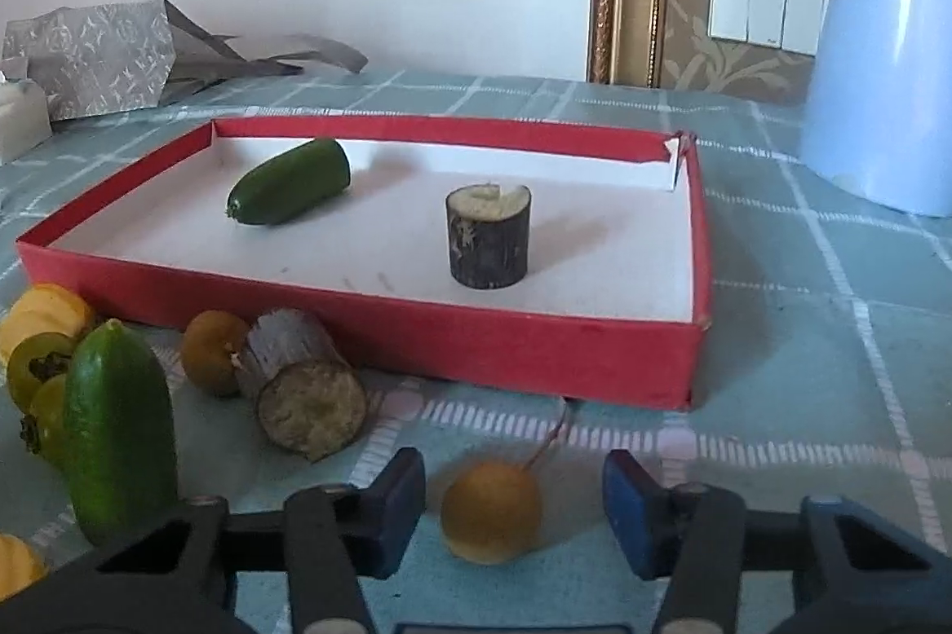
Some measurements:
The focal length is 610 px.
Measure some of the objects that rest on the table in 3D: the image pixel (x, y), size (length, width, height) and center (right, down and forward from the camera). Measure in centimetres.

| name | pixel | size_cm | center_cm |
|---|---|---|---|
| yellow fruit | [491, 514] | [2.4, 1.9, 2.4] | [0.3, 5.3, 14.6] |

